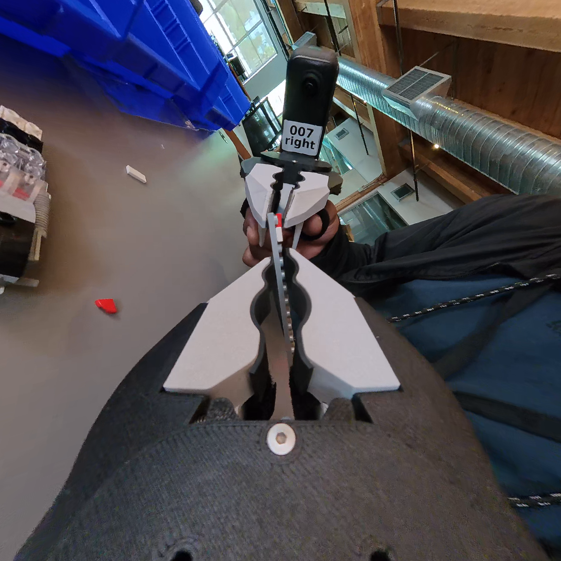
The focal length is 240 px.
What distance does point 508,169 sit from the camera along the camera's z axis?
212.6 cm

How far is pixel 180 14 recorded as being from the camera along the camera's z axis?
34.5 cm

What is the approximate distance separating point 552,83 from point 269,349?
388.7cm

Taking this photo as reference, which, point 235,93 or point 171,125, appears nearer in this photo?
point 171,125

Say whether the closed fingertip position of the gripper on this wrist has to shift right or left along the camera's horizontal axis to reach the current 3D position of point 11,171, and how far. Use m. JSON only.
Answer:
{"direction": "left", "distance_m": 0.113}

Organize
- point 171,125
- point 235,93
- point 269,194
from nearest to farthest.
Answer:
point 269,194, point 171,125, point 235,93

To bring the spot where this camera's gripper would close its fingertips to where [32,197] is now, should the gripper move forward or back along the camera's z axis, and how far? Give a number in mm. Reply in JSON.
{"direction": "back", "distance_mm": 48}

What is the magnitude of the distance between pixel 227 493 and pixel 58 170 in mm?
195

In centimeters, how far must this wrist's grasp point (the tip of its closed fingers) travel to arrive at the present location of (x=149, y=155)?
20.4

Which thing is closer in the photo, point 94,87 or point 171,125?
point 94,87

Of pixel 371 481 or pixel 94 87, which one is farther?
pixel 94 87

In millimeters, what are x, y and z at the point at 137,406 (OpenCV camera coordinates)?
(-37, 32, 60)

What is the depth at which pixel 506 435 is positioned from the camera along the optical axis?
0.598 feet

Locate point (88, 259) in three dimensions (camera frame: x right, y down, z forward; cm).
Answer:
(-10.9, -1.2, 13.3)

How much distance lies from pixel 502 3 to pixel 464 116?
35.85 inches

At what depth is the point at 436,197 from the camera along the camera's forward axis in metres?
4.590

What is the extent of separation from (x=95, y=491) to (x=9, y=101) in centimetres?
21.4

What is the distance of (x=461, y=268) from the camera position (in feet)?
0.930

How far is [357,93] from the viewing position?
398.5 centimetres

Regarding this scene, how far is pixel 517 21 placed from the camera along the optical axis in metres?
2.017

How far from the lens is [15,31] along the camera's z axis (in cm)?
15.8

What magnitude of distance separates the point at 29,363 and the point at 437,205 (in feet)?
18.391

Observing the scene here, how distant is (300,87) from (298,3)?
7.208 metres

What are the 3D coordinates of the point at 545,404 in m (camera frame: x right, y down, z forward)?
(0.202, 0.095, 0.180)

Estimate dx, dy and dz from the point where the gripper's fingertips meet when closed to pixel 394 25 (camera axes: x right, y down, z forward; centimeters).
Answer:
(160.8, -357.3, 315.8)

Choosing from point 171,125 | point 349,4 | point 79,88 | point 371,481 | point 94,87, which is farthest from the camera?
point 349,4

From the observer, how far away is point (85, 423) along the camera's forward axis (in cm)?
9.7
